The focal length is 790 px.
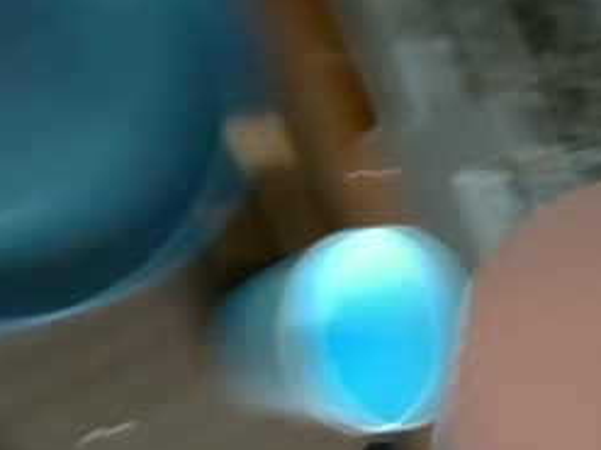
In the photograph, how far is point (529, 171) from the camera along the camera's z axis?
358 millimetres

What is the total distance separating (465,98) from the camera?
0.368 metres

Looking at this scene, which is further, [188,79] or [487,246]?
[487,246]

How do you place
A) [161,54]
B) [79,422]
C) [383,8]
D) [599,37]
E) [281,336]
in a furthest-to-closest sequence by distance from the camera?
[599,37]
[383,8]
[161,54]
[79,422]
[281,336]

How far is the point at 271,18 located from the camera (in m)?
0.407

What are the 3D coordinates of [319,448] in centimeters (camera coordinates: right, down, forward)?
(1.0, 10.4, 37.5)

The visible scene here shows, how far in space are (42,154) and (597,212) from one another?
27.0 cm

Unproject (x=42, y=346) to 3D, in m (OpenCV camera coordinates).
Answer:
(-0.096, 0.046, 0.321)

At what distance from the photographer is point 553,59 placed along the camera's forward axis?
0.501 m

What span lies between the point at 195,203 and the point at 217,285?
6.1 cm

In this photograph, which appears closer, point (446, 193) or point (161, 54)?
point (161, 54)

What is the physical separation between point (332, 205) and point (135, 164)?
106mm

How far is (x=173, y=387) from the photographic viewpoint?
345mm

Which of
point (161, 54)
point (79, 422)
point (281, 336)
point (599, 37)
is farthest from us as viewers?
point (599, 37)

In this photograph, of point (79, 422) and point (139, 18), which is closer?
point (79, 422)

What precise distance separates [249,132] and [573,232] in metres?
0.295

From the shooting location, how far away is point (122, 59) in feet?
1.152

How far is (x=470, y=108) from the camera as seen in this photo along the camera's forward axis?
368 millimetres

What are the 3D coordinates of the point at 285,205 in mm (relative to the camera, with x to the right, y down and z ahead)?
(-6, -10, 390)

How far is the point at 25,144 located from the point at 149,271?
0.079 meters

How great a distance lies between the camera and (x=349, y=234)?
11.87 inches

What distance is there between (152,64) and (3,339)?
0.125m

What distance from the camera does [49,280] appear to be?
0.991 feet
